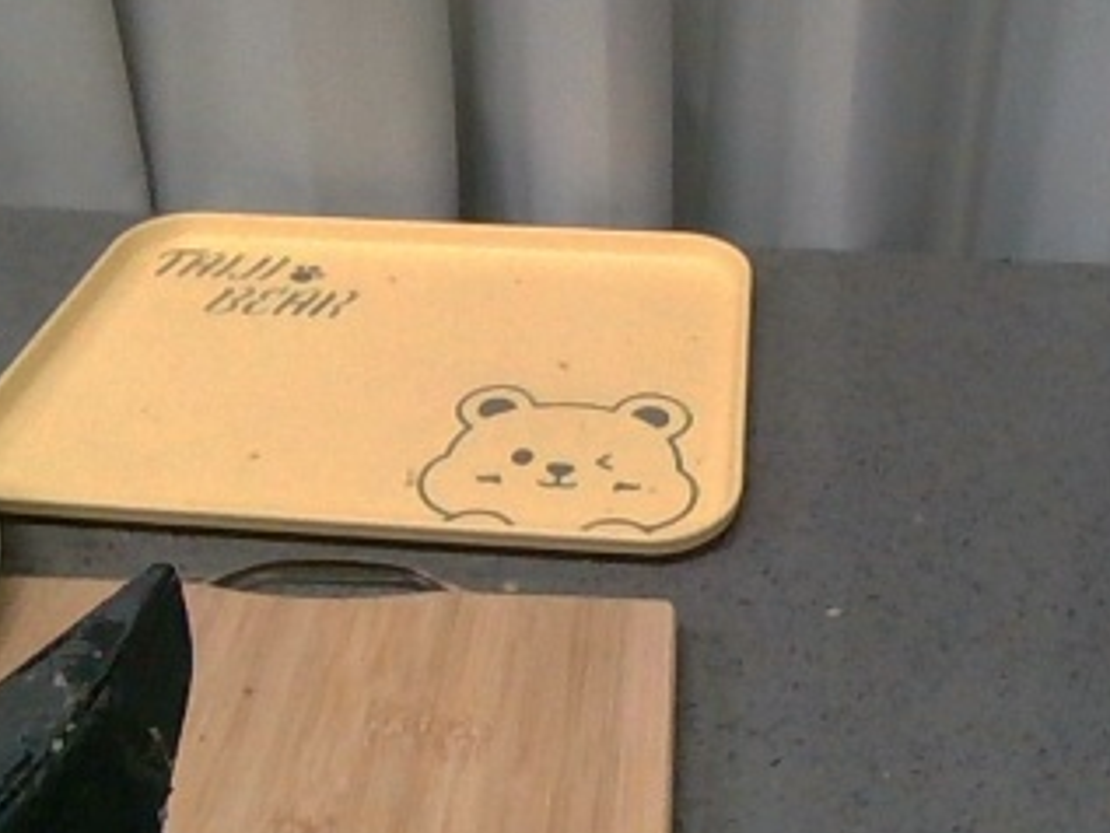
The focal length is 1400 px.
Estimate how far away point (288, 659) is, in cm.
43.6
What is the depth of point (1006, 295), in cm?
67.2
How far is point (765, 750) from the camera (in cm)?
42.7
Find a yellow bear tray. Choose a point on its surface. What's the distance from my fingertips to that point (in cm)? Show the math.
Where the fingertips would meet: at (727, 603), depth ~ 10.0 cm
Yellow bear tray: at (411, 379), depth ~ 60.7 cm
Forward = object depth - fingertip depth = 60.7 - 10.0 = 50.7 cm
Right of the fingertips ~ -9.8 cm
Down from the fingertips ~ 1.6 cm
Total distance = sqrt(forward**2 + right**2 + down**2) = sqrt(50.7**2 + (-9.8)**2 + 1.6**2) = 51.7 cm
